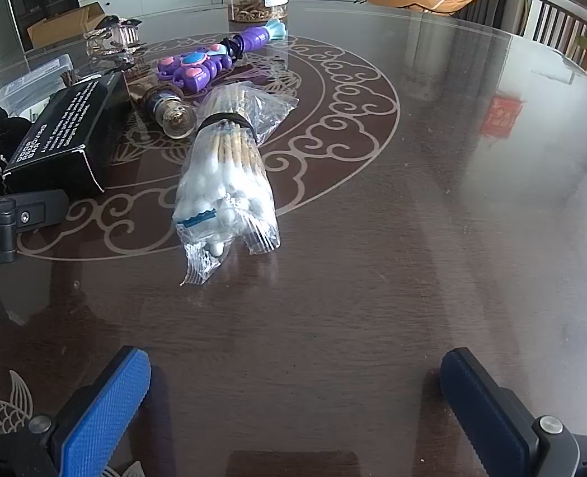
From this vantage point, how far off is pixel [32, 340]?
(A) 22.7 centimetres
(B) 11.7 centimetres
(B)
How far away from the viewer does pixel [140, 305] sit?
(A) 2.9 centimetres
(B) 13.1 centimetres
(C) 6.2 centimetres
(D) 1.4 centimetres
(B)
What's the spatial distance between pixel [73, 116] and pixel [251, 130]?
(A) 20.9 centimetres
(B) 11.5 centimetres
(B)
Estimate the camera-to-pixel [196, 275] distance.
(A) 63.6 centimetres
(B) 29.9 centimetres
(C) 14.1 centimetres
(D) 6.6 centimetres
(C)
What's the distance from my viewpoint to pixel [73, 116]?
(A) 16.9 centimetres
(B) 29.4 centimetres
(A)
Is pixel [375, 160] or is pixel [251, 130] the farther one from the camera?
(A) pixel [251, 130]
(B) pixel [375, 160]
(B)
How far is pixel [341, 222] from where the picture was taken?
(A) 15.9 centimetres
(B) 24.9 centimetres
(A)
